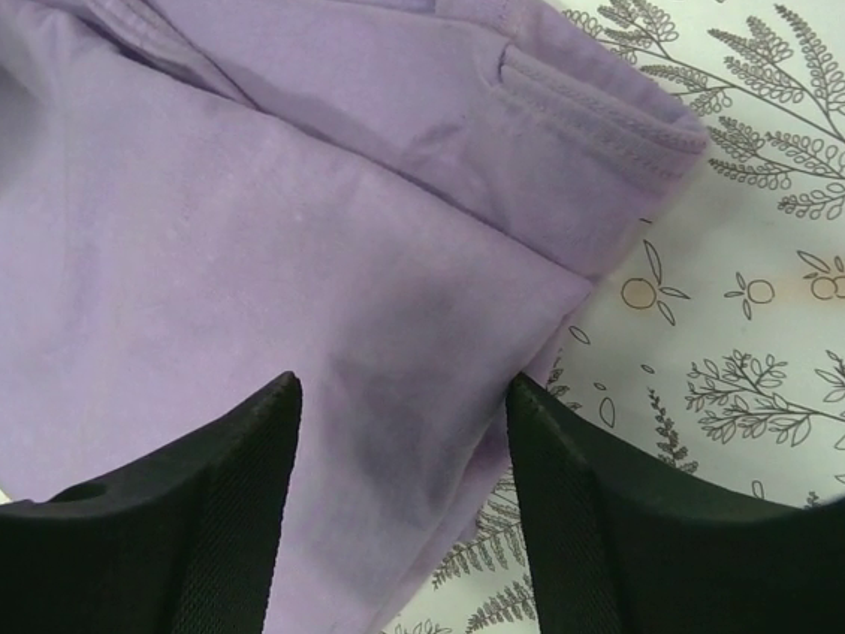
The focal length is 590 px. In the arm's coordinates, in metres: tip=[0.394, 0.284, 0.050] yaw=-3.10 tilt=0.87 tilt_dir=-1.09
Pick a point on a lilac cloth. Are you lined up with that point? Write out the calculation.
Lilac cloth: pixel (225, 183)
Going straight down, the gripper lands at: (411, 379)
Gap right in the image ≈ -0.061 m
Gap up in the image ≈ 0.054 m
Image right, in the arm's axes = (cos(yaw), sin(yaw)) = (cos(-3.10), sin(-3.10)) = (-0.999, -0.042)
Image up, in the arm's axes = (-sin(yaw), cos(yaw)) = (0.042, -0.999)
Move = gap right · image right + gap up · image up = -0.061 · (-0.999, -0.042) + 0.054 · (0.042, -0.999) = (0.063, -0.051) m
Target = tip + move = (0.394, 0.284) + (0.063, -0.051) = (0.457, 0.233) m
Length of the move = √(0.063² + (-0.051)²) = 0.081 m
Lined up (within 0.02 m)? 0.081 ≥ 0.02, so no
